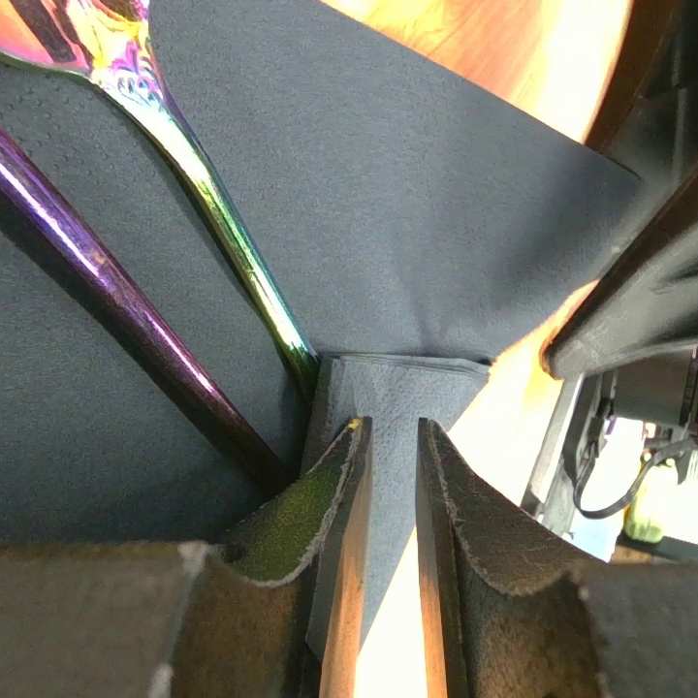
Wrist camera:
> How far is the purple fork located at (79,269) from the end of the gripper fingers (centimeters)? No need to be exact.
approx 8 centimetres
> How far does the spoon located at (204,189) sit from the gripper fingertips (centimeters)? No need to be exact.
Close to 7 centimetres.
